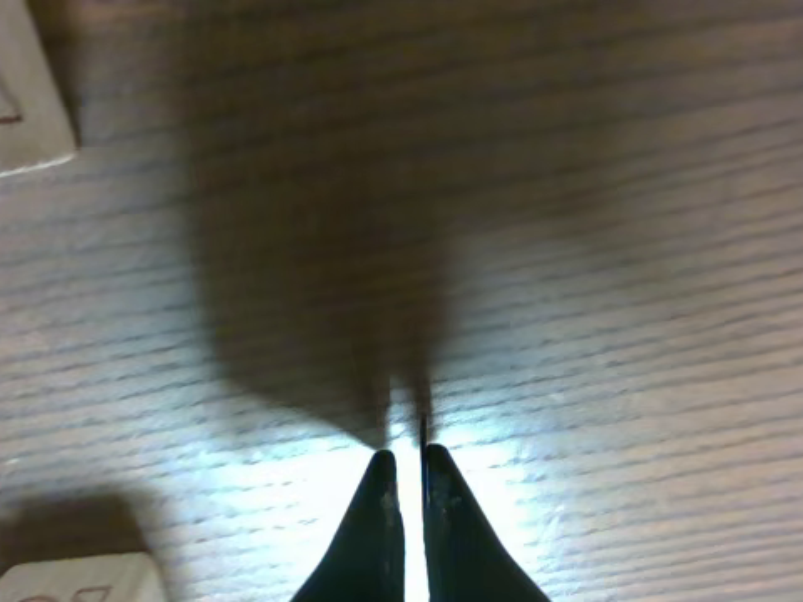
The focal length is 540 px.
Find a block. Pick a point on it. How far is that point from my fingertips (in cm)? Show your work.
Where the fingertips would meet: pixel (396, 497), depth ~ 9.5 cm
Block: pixel (96, 576), depth ~ 10.2 cm
Forward = object depth - fingertip depth = 10.2 - 9.5 = 0.7 cm
Right of the fingertips ~ -5.7 cm
Down from the fingertips ~ 1.8 cm
Straight-line distance = sqrt(forward**2 + right**2 + down**2) = sqrt(0.7**2 + (-5.7)**2 + 1.8**2) = 6.0 cm
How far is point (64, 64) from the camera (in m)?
0.079
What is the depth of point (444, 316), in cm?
9.5
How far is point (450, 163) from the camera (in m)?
0.087
